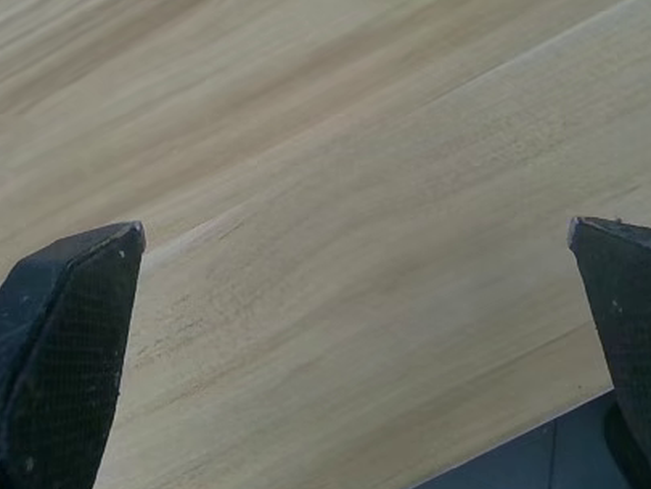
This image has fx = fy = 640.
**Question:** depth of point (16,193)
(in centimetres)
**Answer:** ~24.2cm.

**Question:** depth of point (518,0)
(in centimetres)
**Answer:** ~21.3cm.

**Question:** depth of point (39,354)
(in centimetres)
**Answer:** ~6.4cm.

